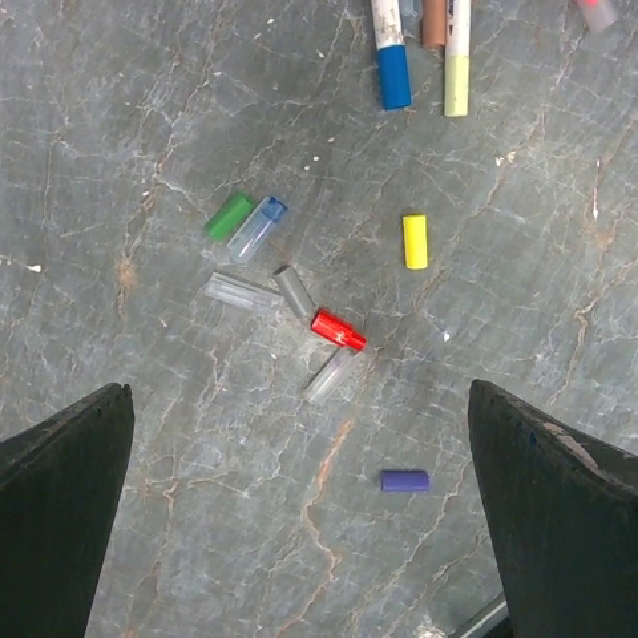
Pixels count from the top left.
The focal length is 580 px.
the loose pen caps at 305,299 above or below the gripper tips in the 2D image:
above
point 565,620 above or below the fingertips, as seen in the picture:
below
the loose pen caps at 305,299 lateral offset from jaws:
right 3 millimeters
